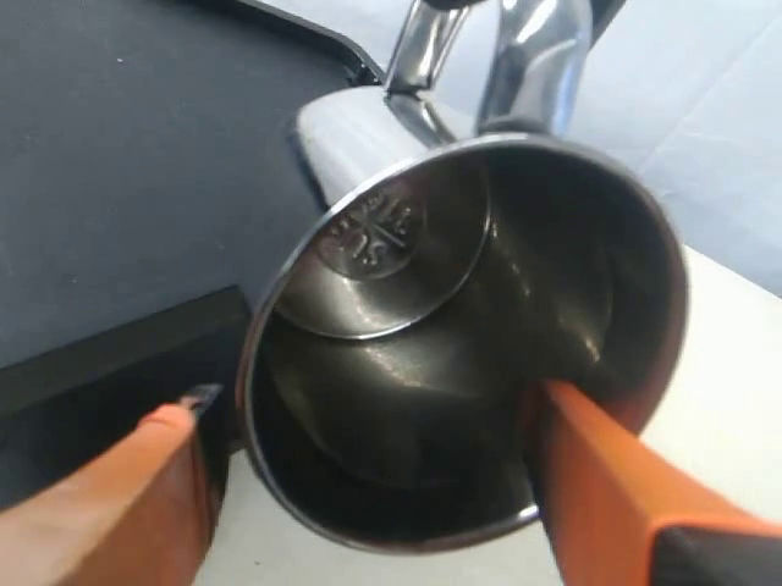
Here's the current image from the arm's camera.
### How far should you strafe to line up with the mug at (402, 365), in metres? Leave out the unit. Count left as positive.
-0.004

